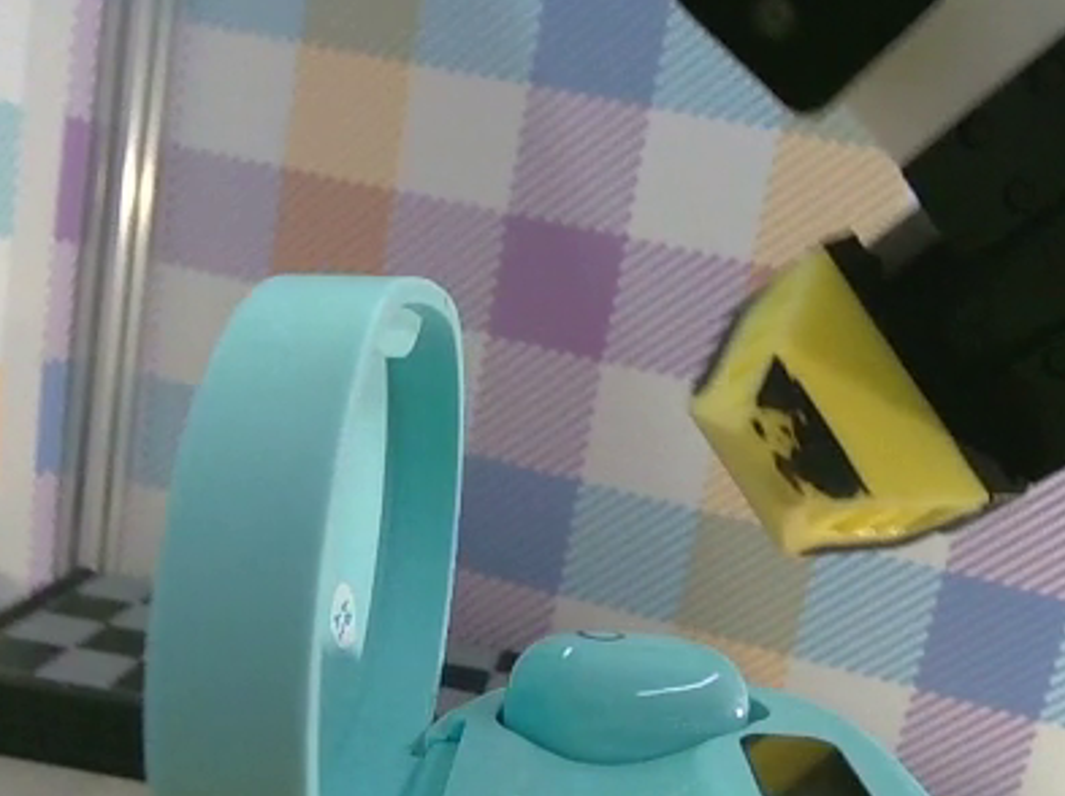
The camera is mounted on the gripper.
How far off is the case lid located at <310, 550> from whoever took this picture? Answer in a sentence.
The depth is 2 inches.
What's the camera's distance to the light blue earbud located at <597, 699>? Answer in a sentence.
I'd estimate 3 inches.
